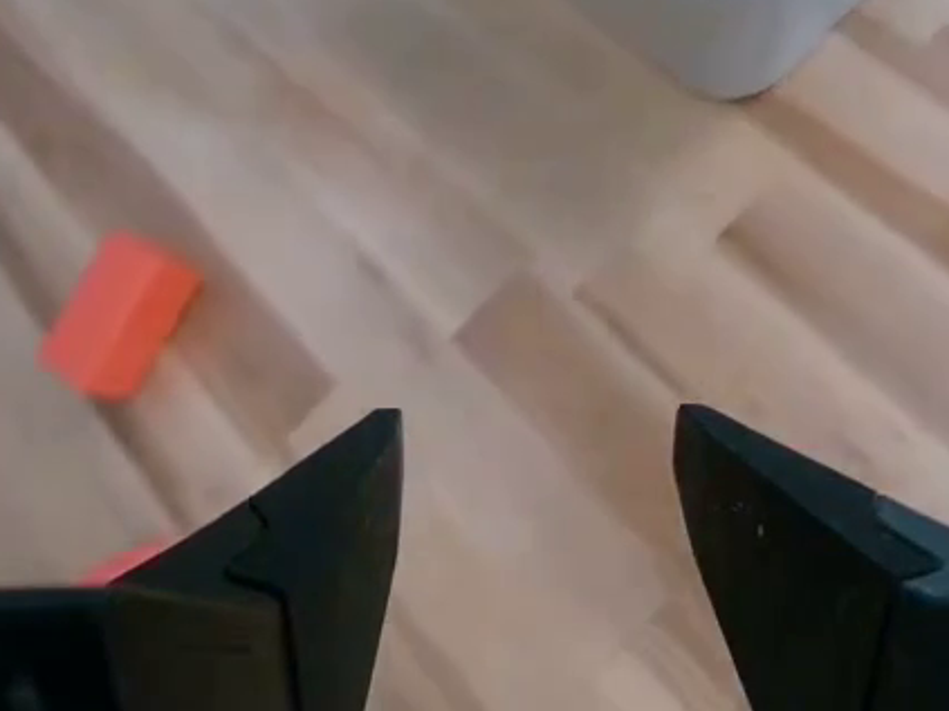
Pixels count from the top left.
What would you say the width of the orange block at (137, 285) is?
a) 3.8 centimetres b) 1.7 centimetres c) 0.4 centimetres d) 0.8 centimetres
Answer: a
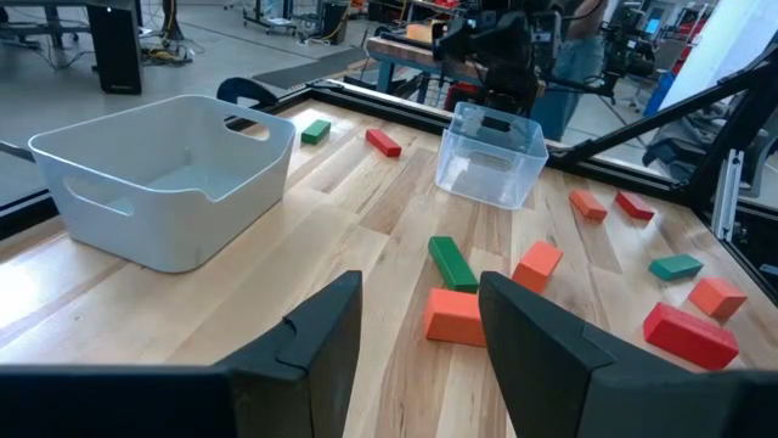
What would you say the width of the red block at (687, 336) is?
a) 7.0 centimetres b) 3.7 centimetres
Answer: b
